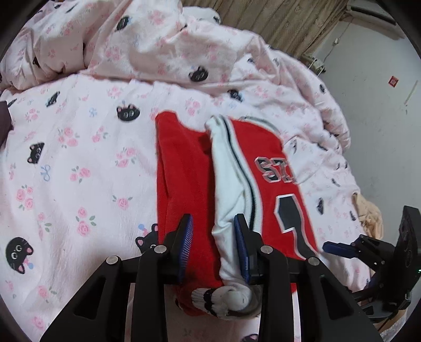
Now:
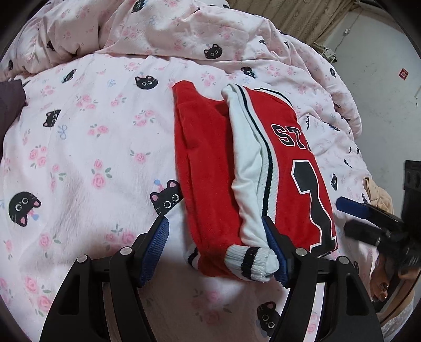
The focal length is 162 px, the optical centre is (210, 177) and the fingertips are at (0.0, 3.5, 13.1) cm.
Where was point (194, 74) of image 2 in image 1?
[178, 102]
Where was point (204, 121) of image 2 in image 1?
[186, 161]
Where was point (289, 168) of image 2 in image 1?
[272, 206]
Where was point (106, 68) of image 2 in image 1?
[89, 93]
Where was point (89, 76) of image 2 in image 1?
[71, 103]
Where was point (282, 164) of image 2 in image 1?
[266, 203]
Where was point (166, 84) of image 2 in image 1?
[148, 115]
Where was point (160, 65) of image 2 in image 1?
[143, 91]
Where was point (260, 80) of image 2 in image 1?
[247, 103]
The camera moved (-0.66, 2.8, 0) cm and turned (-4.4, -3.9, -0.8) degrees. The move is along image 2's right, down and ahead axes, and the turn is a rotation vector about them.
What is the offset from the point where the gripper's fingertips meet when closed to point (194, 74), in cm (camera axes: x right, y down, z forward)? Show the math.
In image 1: (178, 102)
Lens distortion: too large to triangulate
Depth by eye ~ 20.2 cm
Right of the camera ~ -2.4 cm
Down from the camera ~ -15.1 cm
From the fingertips = (right, down, depth) - fingertips = (-2.4, -15.1, 20.2) - (0.0, 3.5, 13.1) = (-2.4, -18.6, 7.1) cm
Is that point where the fingertips would close? no
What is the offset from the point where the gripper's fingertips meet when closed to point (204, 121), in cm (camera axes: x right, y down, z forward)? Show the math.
In image 1: (186, 161)
Lens distortion: too large to triangulate
Depth by eye ~ 14.6 cm
Right of the camera ~ -0.6 cm
Down from the camera ~ -5.3 cm
From the fingertips = (right, down, depth) - fingertips = (-0.6, -5.3, 14.6) - (0.0, 3.5, 13.1) = (-0.6, -8.8, 1.5) cm
Is that point where the fingertips would close? no
